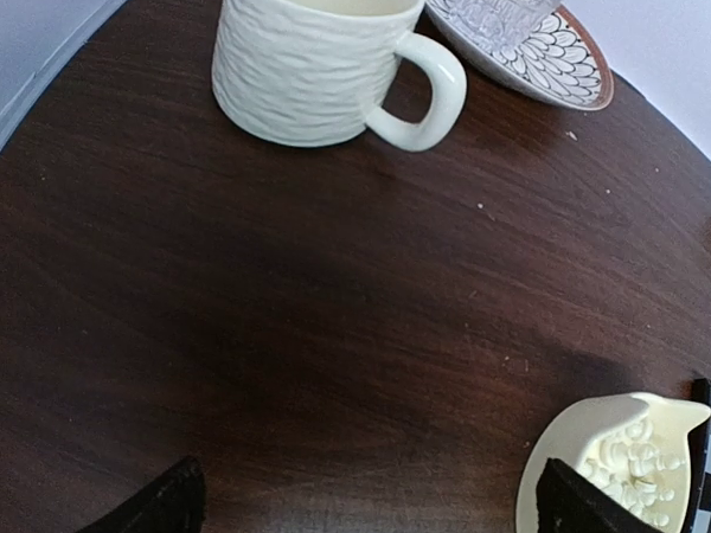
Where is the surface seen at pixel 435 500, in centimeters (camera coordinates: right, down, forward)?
(3.8, 11.2, 16.5)

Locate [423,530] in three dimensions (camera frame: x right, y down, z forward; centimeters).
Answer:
(3.2, 12.5, 15.9)

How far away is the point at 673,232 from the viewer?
301 mm

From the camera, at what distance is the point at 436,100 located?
16.9 cm

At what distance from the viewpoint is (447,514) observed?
0.164 metres

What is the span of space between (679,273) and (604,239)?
117mm

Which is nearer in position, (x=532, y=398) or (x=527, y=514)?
(x=527, y=514)

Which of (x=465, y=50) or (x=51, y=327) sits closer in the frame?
(x=51, y=327)

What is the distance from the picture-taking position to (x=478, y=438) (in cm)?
18.1

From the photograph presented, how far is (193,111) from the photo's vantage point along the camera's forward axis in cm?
19.7

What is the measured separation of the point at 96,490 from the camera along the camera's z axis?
0.126 meters

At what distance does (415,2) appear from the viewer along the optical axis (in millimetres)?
152

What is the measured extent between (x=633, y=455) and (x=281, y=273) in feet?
0.794

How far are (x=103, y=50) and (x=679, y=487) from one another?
0.464m

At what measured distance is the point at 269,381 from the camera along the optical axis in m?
0.165

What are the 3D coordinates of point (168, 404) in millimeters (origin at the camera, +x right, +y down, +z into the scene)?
(-79, 57, 149)

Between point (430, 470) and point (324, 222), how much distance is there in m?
0.132

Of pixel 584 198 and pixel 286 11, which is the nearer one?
pixel 286 11

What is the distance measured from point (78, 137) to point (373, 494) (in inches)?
9.23

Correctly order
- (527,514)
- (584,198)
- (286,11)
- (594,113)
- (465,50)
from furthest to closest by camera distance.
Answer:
1. (594,113)
2. (584,198)
3. (465,50)
4. (527,514)
5. (286,11)

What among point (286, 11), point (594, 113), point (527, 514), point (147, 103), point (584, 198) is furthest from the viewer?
point (594, 113)

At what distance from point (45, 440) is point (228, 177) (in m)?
0.153

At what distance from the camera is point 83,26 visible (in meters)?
0.196
